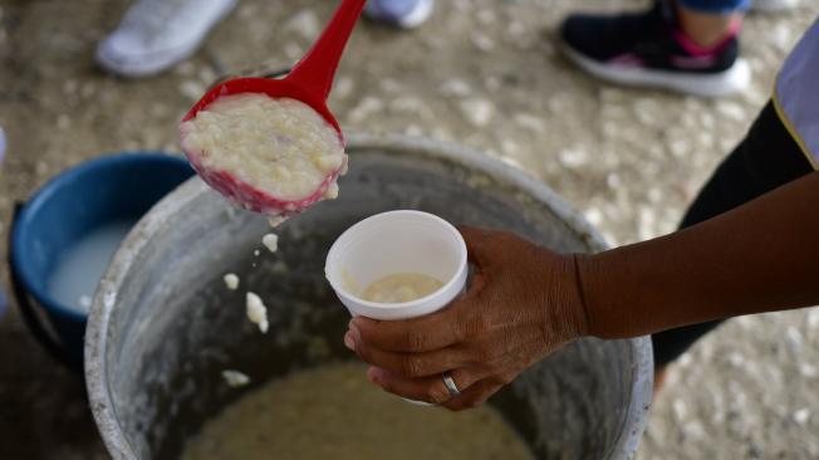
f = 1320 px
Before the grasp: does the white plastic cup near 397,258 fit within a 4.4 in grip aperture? Yep
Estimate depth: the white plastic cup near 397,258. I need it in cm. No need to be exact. 88 cm
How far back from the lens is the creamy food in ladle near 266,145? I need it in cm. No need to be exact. 81 cm
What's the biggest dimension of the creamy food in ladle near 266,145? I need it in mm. 103 mm
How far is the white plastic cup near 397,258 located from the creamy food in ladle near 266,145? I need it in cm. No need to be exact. 13 cm
